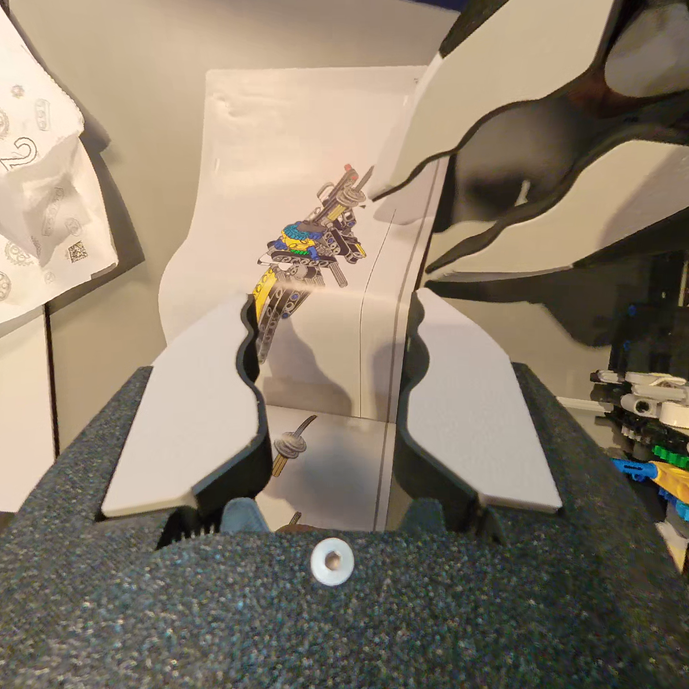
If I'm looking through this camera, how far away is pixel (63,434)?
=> 23.5 cm
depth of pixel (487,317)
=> 18.7 cm
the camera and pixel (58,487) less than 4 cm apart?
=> nope
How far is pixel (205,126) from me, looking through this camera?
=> 19.4 cm
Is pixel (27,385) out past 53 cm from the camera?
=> nope
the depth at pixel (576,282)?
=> 17.8 cm
